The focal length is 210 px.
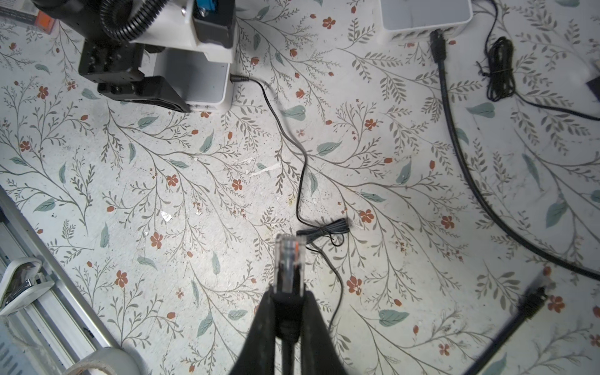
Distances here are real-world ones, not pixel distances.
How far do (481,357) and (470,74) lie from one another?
0.300 meters

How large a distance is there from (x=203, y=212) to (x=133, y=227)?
96 mm

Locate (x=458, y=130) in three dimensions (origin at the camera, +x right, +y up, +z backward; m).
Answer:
(0.203, 0.058, -0.252)

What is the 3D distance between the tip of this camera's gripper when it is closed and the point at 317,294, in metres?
0.170

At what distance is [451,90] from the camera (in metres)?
0.258

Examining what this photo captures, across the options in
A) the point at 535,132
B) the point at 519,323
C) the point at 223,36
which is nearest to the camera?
the point at 223,36

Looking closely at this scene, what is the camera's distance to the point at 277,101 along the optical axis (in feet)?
0.909

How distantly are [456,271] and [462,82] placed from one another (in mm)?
211

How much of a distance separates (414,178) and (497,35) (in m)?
0.198

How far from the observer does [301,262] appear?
8.2 cm

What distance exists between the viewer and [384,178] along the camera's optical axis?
254 mm

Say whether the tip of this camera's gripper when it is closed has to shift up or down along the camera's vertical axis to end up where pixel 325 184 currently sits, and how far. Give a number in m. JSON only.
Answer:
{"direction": "up", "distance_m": 0.049}

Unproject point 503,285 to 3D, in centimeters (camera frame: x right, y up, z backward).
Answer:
(23.3, -10.4, -22.9)

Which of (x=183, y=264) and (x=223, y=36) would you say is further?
(x=183, y=264)

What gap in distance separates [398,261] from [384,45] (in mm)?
253

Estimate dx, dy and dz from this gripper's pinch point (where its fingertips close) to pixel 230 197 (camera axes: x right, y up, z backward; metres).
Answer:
(-0.074, 0.032, -0.174)

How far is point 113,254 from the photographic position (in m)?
0.274

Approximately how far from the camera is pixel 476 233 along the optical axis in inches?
9.33

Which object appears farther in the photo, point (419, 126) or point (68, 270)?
point (68, 270)

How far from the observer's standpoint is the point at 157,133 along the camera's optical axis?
0.288 meters

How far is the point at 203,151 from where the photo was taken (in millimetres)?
279

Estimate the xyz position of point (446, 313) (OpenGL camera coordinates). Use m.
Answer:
(0.173, -0.134, -0.231)

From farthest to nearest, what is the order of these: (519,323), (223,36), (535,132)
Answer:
(535,132)
(519,323)
(223,36)

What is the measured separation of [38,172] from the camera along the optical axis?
298 millimetres

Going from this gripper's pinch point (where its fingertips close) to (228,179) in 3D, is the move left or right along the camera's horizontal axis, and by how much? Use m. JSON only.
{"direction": "left", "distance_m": 0.077}

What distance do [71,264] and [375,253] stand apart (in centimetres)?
39.0
